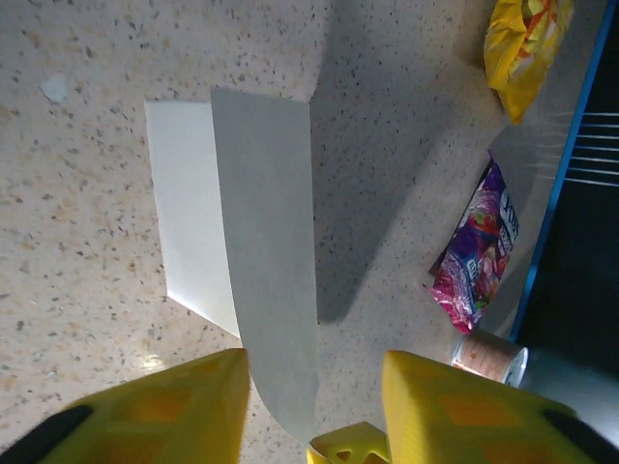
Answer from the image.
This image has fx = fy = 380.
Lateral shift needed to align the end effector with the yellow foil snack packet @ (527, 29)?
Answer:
right: 16.8 centimetres
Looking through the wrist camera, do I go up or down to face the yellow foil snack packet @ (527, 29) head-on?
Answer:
up
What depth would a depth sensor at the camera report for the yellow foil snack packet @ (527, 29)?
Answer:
29.7 centimetres
